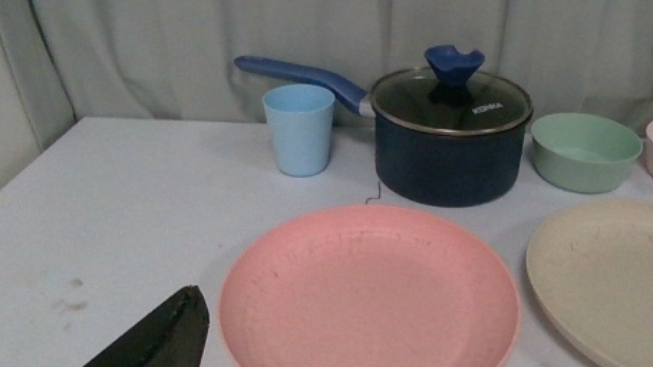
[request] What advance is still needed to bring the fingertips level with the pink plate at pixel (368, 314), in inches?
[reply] 10.2 in
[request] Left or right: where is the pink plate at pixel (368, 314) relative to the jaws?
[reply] Left
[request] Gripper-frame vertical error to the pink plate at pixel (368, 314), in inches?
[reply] 10.1 in down
